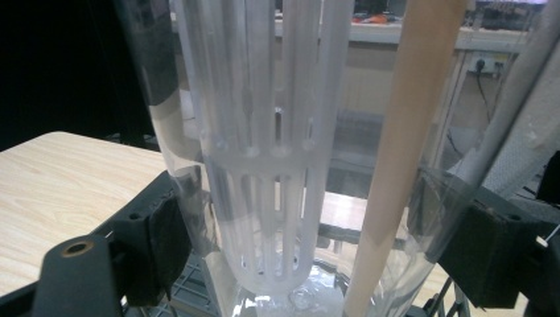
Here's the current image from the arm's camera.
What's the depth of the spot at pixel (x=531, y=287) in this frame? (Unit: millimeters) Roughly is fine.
64 millimetres.
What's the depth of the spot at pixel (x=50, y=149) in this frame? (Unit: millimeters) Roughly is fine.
502 millimetres.
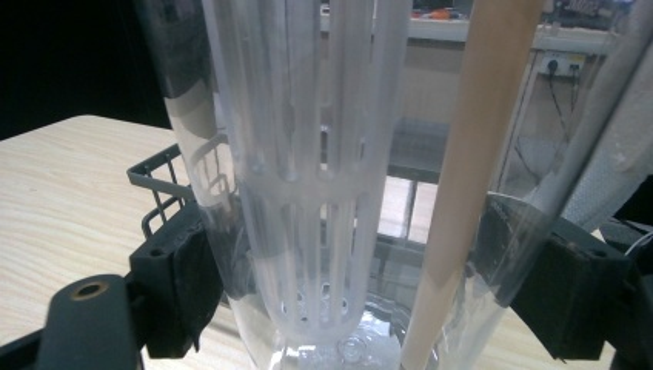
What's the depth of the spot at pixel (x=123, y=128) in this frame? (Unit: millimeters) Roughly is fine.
559 millimetres.
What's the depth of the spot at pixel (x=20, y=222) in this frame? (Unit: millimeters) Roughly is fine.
348 millimetres.
